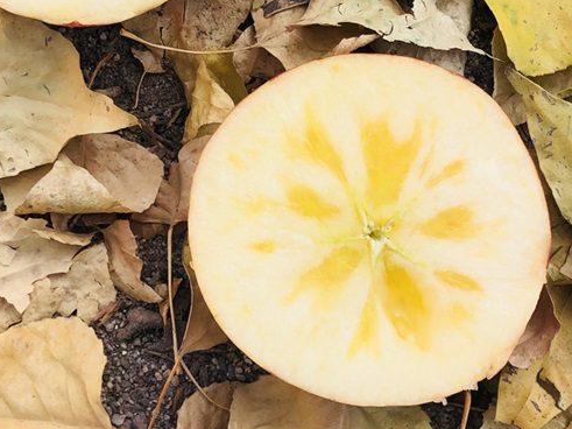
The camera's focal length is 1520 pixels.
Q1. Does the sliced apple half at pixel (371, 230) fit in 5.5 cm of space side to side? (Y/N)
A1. N

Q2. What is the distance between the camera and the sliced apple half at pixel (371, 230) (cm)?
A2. It's roughly 32.7 cm from the lens.

